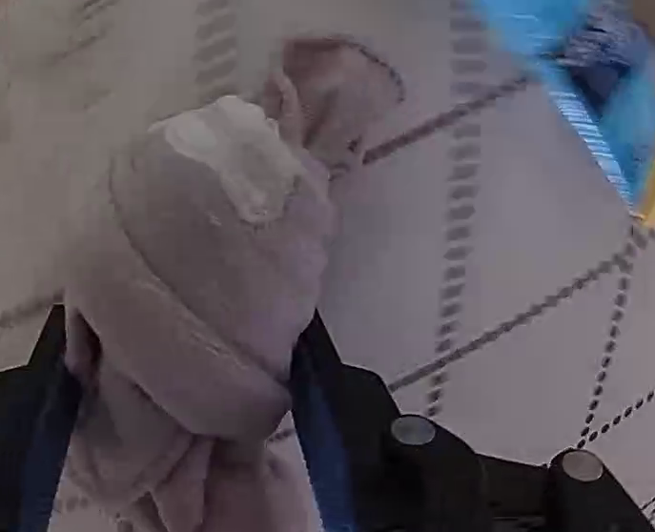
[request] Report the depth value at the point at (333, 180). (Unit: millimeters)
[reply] ~118 millimeters
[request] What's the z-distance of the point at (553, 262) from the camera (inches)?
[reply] ~5.3 inches
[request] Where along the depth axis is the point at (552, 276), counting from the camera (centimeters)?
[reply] ~13.6 centimeters
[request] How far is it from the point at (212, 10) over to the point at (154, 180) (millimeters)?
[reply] ~40 millimeters
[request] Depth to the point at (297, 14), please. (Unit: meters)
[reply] ~0.106 meters
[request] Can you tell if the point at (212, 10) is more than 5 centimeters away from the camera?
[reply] Yes
